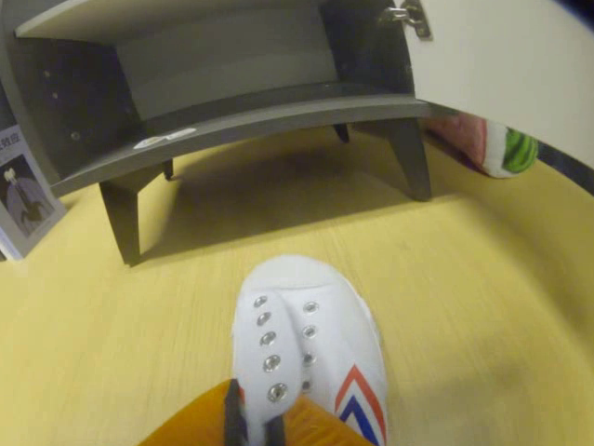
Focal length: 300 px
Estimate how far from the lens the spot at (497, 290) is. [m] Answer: The depth is 0.221m.
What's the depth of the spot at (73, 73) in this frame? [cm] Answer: Close to 24.8cm.
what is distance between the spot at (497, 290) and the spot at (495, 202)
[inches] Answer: 7.0in or so.
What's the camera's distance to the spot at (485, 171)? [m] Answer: The camera is 0.399m from the spot at (485, 171).
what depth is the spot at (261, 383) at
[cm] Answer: About 12.4cm.
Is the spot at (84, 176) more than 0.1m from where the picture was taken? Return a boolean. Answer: True
